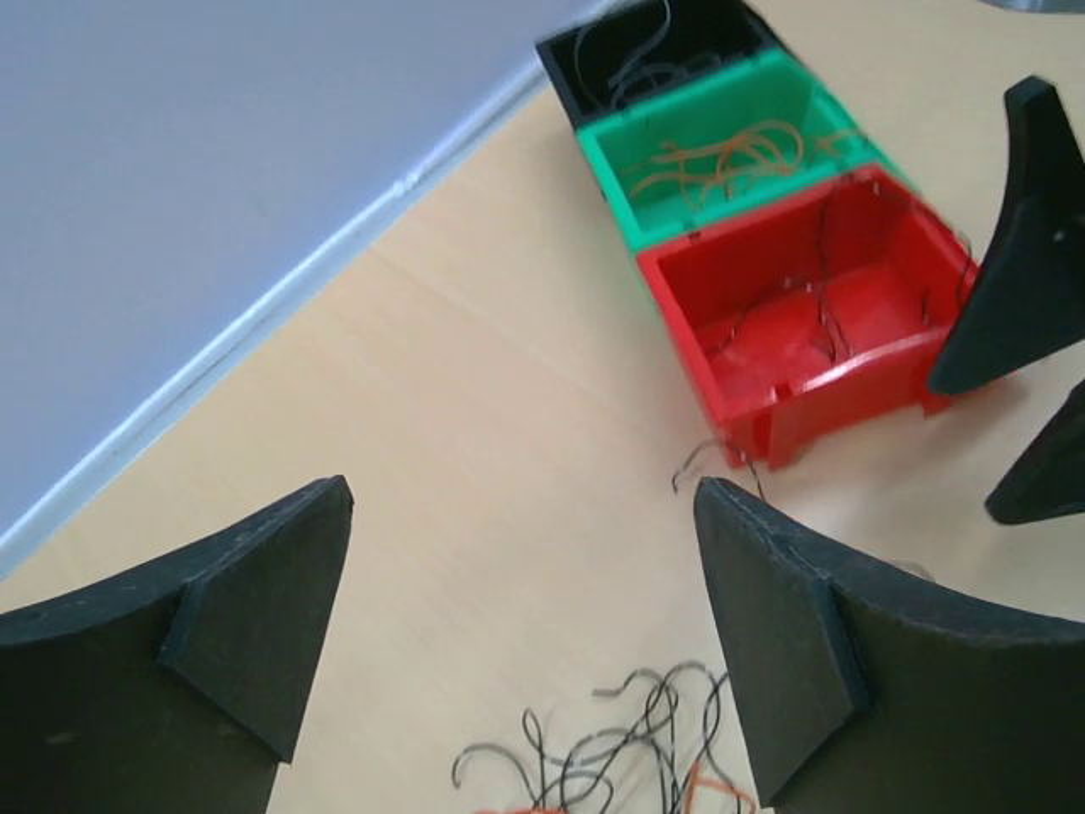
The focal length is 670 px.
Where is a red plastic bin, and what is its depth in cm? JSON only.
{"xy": [811, 309], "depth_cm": 40.9}
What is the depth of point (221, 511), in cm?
46.2
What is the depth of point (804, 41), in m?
0.537
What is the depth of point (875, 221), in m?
0.381
